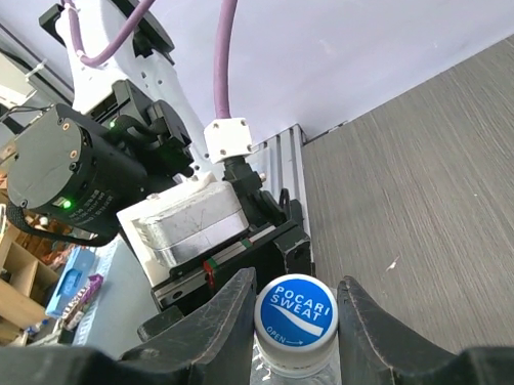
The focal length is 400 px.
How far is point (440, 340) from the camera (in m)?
0.39
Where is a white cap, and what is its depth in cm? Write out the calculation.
Pixel: (295, 306)
Opposite edges: (295, 274), (295, 375)
Apparent span = 375 − 274 = 101 px
Physical span ≈ 3.4 cm
Distance = focal length × physical span ÷ apparent span = 400 × 3.4 ÷ 101 = 13.5 cm
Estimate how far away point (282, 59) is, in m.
0.68
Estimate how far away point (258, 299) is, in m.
0.13
